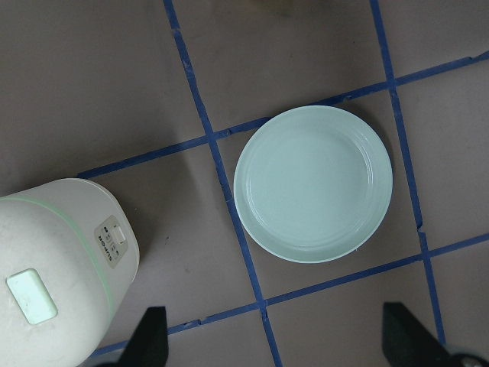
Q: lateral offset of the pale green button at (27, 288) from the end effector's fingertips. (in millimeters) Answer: Measured sideways from the fingers, the position of the pale green button at (27, 288) is 185 millimeters to the left.
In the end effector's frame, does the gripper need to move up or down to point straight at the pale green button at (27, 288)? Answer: In the gripper frame, the vertical direction toward the pale green button at (27, 288) is down.
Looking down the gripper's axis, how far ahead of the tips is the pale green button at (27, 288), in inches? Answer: Only counting the approach direction, the pale green button at (27, 288) is forward of the fingertip plane by 4.6 inches.
